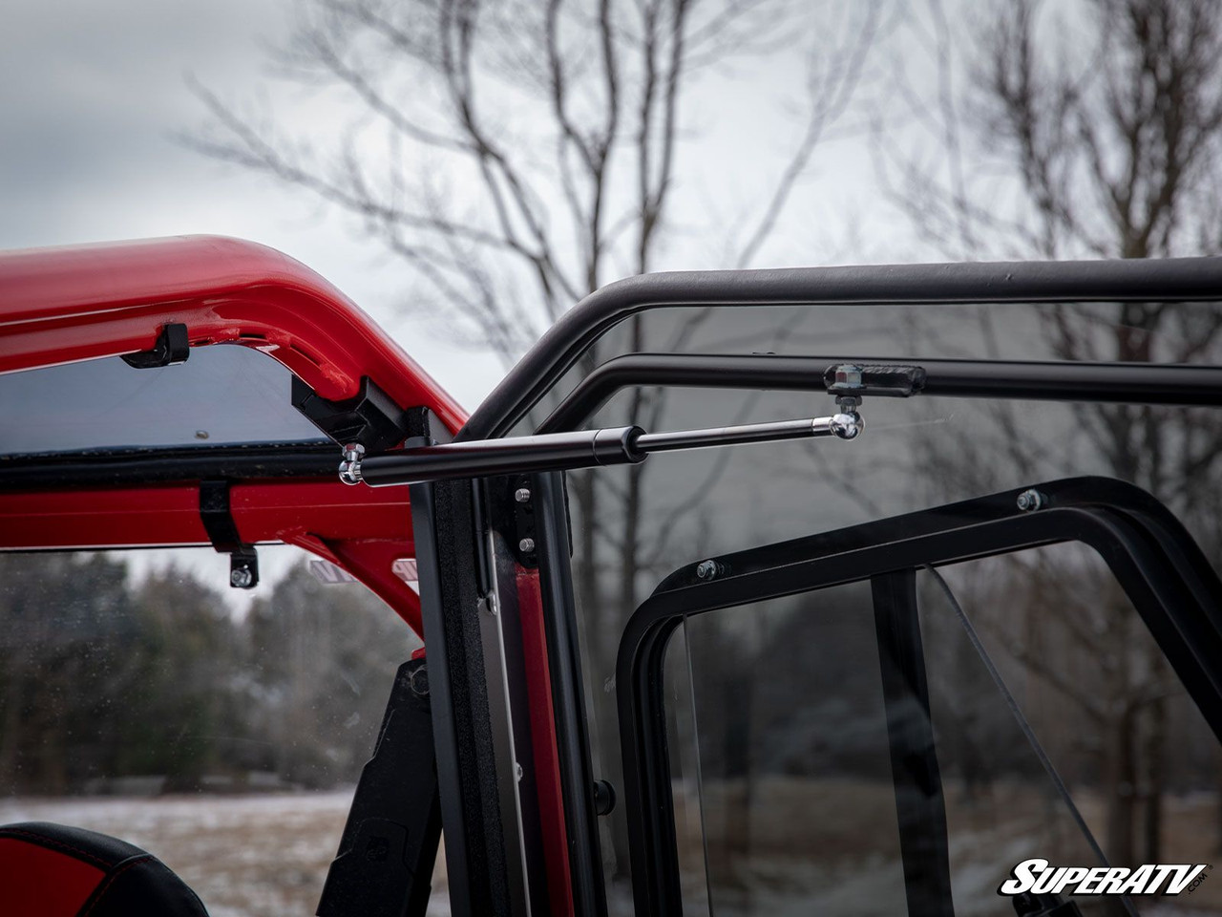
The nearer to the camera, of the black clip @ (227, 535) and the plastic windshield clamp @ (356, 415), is the plastic windshield clamp.
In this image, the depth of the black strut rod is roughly 101.5 cm.
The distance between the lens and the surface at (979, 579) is 93.9 cm.
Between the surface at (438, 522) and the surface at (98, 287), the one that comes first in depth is the surface at (98, 287).
